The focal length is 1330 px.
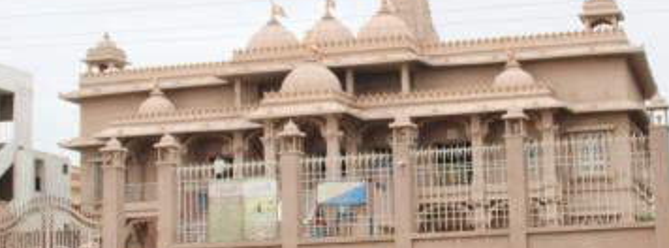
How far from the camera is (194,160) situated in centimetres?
4110

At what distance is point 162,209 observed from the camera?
24256mm

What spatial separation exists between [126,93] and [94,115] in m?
1.66

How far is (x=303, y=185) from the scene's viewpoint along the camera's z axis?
23.4m

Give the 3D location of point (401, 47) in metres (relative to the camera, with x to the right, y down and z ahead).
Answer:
(1.97, -2.25, 39.36)

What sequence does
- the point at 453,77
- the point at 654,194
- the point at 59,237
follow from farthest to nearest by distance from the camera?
the point at 453,77, the point at 59,237, the point at 654,194

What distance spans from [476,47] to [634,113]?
16.4ft

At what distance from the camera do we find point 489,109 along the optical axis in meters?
36.0

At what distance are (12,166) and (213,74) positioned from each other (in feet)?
66.9

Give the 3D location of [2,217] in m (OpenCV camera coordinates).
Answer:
(-6.59, 1.85, 26.23)

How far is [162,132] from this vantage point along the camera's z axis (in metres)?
40.0

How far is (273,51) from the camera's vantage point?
41.0m

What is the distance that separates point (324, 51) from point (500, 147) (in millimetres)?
18560

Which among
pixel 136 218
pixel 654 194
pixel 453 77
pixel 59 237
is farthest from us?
pixel 453 77

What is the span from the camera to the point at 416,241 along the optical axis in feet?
73.6

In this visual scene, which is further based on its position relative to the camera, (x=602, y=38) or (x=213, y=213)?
(x=602, y=38)

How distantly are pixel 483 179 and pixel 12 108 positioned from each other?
42431mm

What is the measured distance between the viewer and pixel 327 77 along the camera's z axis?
37.1m

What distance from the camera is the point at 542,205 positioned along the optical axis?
2202cm

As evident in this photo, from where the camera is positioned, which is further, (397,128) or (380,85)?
(380,85)

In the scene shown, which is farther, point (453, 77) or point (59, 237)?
point (453, 77)

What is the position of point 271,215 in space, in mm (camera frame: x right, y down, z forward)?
(-1116, 1615, 23522)

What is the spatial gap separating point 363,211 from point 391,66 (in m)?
17.3
